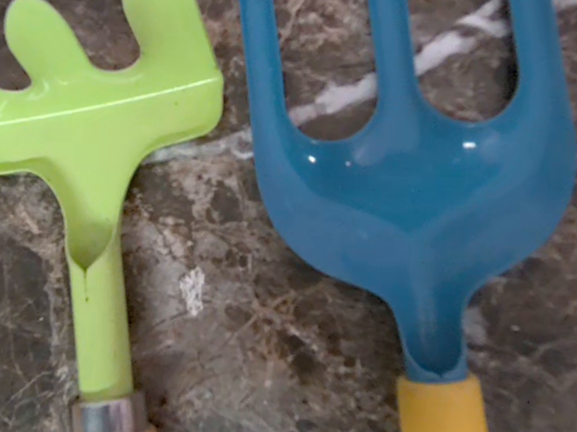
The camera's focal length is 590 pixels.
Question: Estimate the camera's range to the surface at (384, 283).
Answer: 13.9 centimetres

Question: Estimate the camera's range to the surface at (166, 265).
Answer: 15.3 centimetres

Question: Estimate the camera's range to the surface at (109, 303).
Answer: 14.0 centimetres

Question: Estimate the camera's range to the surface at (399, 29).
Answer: 14.6 centimetres

